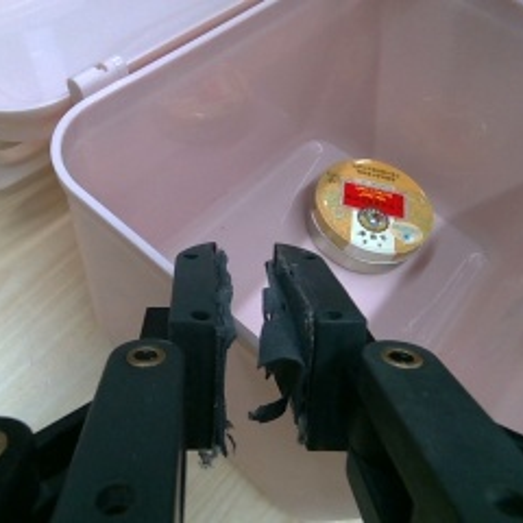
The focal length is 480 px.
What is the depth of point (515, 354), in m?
0.259
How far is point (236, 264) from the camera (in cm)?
27.1
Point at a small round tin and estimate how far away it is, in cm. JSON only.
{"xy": [369, 216], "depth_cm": 26.9}
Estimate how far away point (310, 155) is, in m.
0.320
